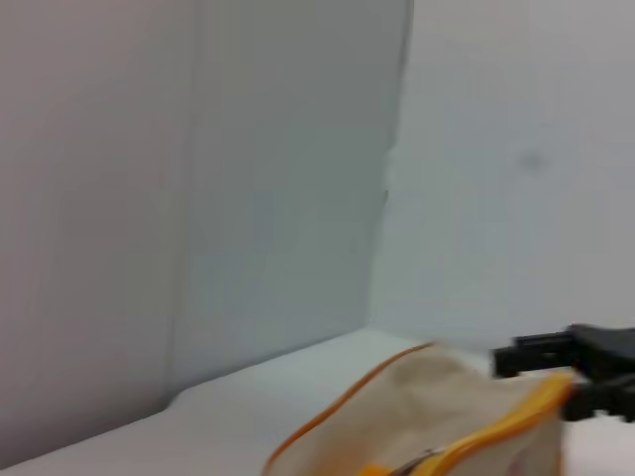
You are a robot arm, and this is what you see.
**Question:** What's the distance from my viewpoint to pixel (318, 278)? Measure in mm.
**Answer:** 783

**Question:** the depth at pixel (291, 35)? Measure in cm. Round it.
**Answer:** 65

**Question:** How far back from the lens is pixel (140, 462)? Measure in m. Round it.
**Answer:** 0.45

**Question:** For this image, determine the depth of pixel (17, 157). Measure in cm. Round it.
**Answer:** 43

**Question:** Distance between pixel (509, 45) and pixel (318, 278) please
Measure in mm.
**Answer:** 398

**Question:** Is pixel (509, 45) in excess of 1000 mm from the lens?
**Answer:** no

